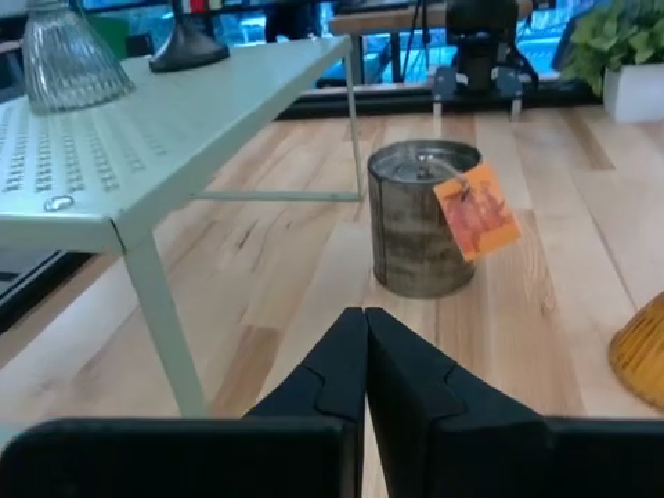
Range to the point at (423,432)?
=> That's 6.2 centimeters.
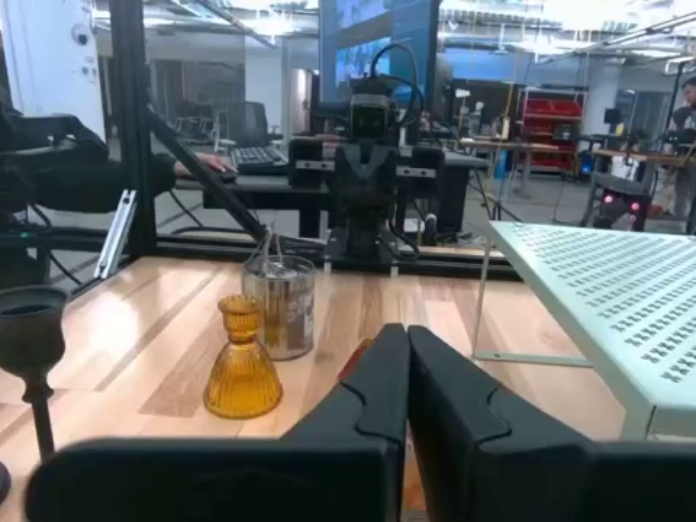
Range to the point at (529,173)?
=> That's 416.6 centimeters.
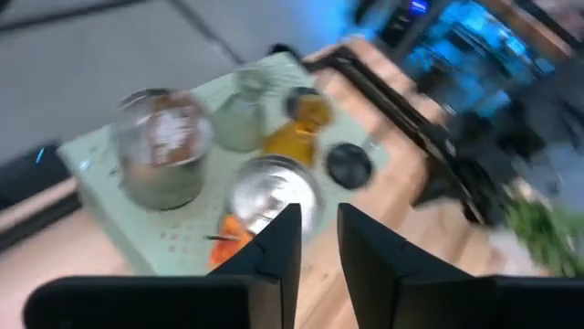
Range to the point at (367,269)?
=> That's 7.5 centimeters.
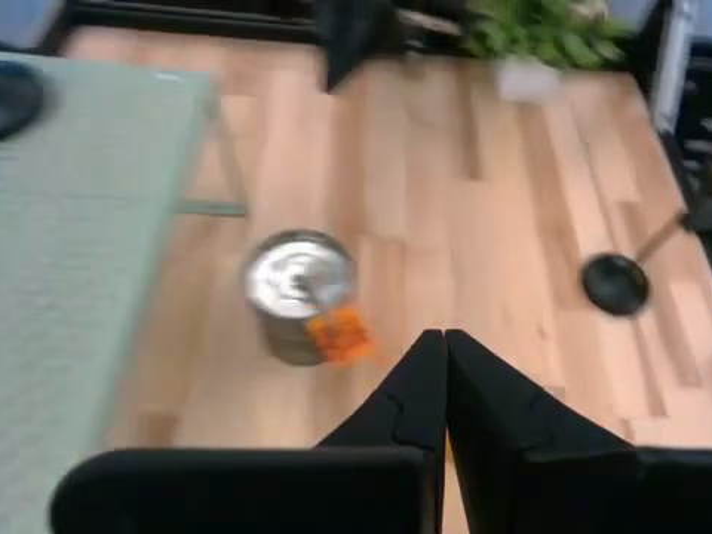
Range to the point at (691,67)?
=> That's 63.0 centimeters.
